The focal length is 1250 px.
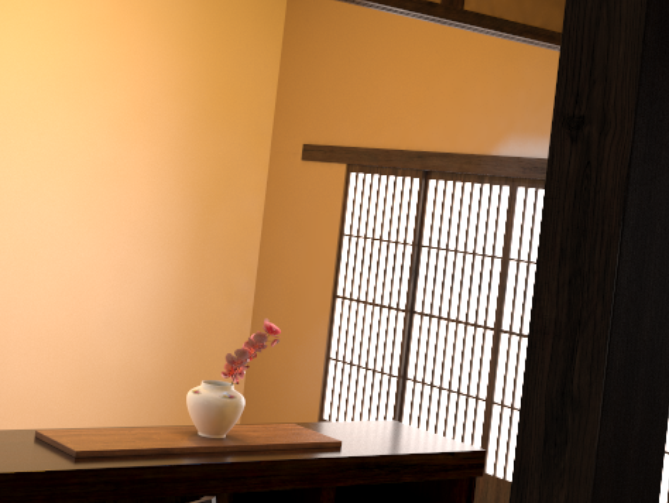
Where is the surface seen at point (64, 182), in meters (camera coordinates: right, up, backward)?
(-1.60, 0.41, -7.33)

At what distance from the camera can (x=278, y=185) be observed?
8.17m

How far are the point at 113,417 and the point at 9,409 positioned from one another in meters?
0.71

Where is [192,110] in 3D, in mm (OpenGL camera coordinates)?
(-897, 888, -7840)

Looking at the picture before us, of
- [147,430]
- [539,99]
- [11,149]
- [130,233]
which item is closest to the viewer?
[147,430]

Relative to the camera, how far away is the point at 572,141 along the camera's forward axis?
130 cm

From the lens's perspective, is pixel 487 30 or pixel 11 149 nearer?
pixel 487 30

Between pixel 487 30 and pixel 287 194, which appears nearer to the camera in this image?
pixel 487 30

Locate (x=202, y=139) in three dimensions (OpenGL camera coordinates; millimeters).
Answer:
(-841, 715, -7911)

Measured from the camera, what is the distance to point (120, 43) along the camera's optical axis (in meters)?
7.46

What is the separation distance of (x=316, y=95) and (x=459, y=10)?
3.63 meters

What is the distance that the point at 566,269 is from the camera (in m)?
1.30

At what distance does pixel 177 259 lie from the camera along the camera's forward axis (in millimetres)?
7886

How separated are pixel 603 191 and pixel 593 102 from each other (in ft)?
0.30

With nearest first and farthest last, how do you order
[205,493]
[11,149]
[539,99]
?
1. [205,493]
2. [539,99]
3. [11,149]

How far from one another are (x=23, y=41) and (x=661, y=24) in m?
6.26

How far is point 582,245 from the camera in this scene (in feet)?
4.22

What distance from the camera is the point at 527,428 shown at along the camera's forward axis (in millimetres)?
1329

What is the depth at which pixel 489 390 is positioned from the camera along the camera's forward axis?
6717 mm

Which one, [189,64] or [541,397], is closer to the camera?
[541,397]

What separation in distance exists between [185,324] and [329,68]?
6.11 ft

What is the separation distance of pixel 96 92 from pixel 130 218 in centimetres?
80

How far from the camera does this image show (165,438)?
154 inches
